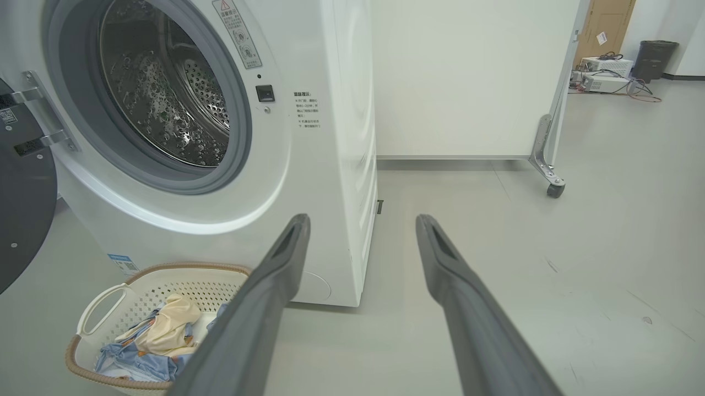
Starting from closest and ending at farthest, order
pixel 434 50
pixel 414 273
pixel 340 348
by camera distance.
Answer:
pixel 340 348, pixel 414 273, pixel 434 50

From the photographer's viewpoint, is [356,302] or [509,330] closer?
[509,330]

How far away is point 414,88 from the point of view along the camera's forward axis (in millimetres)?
884

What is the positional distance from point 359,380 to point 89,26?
71.9 cm

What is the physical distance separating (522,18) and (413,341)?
912mm

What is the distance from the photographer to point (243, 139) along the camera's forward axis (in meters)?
0.388

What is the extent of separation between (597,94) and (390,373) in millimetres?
2413

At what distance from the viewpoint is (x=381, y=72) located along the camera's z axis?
870mm

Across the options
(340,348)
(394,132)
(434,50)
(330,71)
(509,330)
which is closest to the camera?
(509,330)

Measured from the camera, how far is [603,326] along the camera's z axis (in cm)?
50.3

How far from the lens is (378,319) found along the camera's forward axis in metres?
0.567

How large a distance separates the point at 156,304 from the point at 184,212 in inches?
9.12

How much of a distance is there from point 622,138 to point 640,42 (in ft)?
6.800

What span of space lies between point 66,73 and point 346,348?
65.3 cm

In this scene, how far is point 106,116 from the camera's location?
46.3 centimetres

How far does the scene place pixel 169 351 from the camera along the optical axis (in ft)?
1.629

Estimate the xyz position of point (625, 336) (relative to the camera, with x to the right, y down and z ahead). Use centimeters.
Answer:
(52.3, 23.2, 48.2)

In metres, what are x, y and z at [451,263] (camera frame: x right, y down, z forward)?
(0.032, 0.016, 0.087)

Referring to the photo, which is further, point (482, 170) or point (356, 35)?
point (482, 170)

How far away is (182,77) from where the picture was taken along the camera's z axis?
0.636 meters

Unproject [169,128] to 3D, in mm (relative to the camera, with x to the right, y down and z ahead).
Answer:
(-399, -191, 581)

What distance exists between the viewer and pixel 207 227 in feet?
1.621

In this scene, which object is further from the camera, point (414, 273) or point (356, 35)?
point (414, 273)
